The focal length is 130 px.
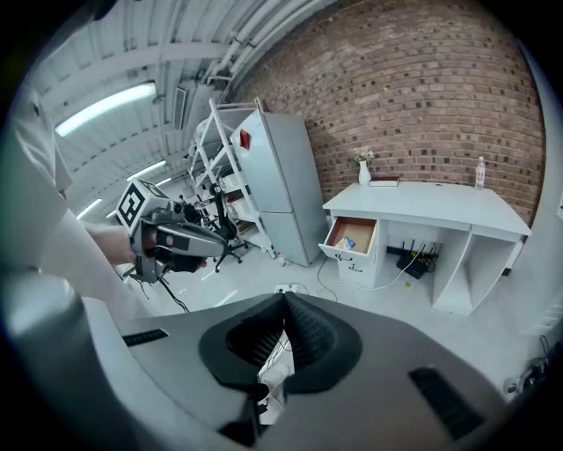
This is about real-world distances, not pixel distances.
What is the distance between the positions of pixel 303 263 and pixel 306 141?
1.359 metres

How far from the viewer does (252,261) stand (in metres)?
1.963

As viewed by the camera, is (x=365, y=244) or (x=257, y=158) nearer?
(x=365, y=244)

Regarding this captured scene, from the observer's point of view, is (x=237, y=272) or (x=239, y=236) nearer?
(x=237, y=272)

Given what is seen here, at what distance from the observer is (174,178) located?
4493mm

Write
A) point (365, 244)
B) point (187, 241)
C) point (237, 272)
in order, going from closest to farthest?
point (187, 241)
point (365, 244)
point (237, 272)

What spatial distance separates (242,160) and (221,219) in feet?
3.481

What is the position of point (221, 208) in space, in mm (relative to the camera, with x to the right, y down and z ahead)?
(-988, -282, 1910)

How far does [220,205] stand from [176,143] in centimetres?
350.0

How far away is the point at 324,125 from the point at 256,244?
6.104ft

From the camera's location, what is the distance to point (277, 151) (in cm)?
100.8

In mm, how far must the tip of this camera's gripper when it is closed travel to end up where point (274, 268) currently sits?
1676

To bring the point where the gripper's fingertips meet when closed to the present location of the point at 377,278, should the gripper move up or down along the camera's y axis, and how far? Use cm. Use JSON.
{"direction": "down", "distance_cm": 44.0}

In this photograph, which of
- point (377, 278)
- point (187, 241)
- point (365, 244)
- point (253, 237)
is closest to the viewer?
point (187, 241)

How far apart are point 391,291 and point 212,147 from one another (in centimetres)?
320.4

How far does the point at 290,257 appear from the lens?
162.1 centimetres

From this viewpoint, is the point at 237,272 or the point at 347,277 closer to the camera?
the point at 347,277

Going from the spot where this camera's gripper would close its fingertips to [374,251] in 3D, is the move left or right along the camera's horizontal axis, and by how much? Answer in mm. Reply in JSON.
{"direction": "right", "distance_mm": 625}

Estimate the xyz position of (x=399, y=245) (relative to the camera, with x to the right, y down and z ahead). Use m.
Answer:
(1.172, 0.191, 1.111)

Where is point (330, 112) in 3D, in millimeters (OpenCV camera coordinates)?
(432, -1108, 1016)

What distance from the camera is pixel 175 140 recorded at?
2.855 m

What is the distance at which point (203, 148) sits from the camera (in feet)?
6.146

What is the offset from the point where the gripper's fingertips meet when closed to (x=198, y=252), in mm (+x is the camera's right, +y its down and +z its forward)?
(-105, -20, 44)

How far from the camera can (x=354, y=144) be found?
105.1 cm

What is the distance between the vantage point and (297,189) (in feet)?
4.046

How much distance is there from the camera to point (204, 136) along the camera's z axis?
1550 mm

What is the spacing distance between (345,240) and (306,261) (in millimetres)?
644
